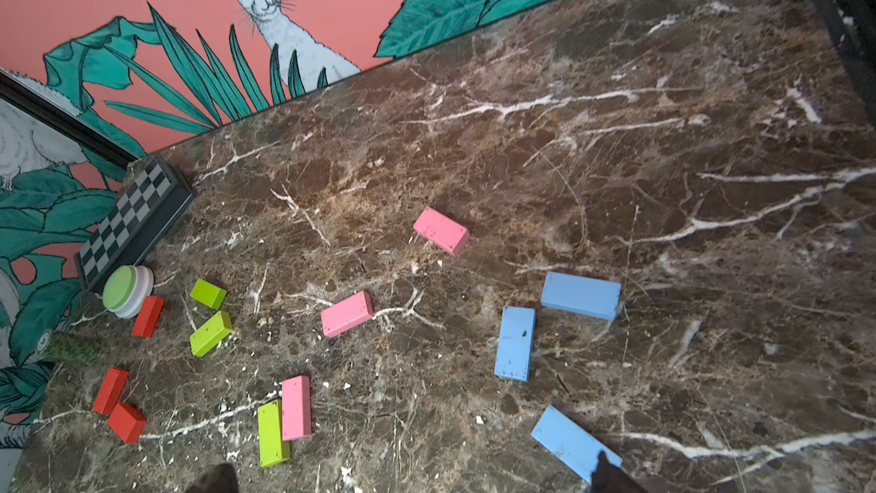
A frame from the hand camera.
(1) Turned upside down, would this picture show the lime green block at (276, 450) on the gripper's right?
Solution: yes
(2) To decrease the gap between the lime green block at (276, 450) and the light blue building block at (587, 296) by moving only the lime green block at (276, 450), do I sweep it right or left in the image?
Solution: right
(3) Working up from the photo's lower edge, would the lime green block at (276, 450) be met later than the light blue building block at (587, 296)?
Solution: no
